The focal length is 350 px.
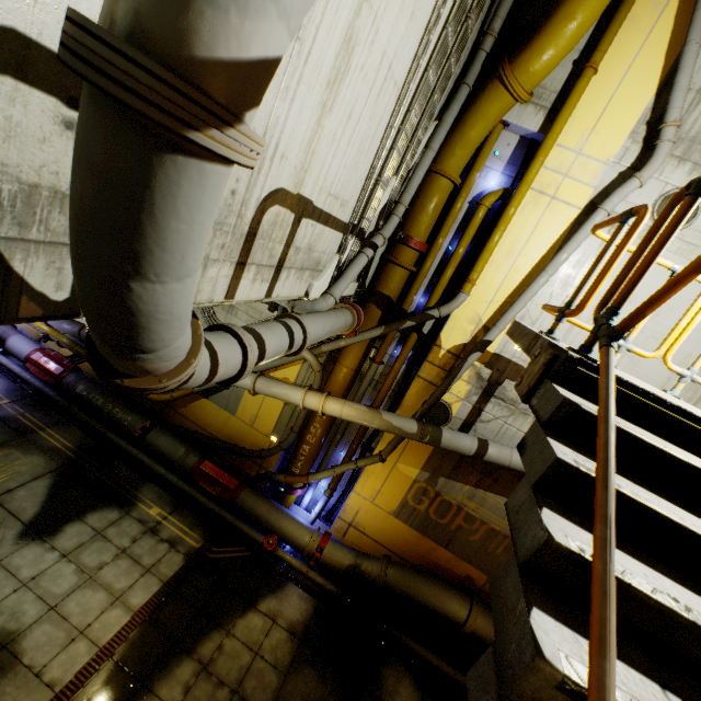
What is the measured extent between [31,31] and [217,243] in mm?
1790

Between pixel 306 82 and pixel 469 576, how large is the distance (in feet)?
37.9

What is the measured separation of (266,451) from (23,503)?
5.62m

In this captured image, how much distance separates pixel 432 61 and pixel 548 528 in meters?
6.64

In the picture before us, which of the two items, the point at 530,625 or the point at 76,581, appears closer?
the point at 530,625

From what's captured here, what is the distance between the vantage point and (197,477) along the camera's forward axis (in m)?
10.2

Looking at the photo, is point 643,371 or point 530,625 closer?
point 530,625

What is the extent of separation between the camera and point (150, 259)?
53.8 inches

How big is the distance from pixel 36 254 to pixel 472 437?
799cm

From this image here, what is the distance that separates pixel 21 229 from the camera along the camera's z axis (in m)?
1.83

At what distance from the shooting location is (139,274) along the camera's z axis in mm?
1401

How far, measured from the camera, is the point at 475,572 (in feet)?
31.8

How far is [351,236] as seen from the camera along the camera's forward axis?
19.6 feet

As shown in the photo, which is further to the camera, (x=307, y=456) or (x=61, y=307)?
(x=307, y=456)

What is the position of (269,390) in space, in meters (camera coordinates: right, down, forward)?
(-2.09, 1.04, 9.12)

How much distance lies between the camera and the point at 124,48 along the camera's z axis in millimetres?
952

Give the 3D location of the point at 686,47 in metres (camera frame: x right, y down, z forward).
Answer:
(5.90, -5.32, 6.16)

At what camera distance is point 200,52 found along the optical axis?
41.0 inches

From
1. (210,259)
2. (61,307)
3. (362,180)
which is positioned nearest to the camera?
(61,307)

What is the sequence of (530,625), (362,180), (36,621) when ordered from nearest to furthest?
(530,625) → (362,180) → (36,621)

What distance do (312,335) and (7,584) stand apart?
7694 millimetres

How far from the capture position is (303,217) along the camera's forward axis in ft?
14.7

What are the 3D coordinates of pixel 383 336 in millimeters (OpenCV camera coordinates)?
(926, -379, 9711)
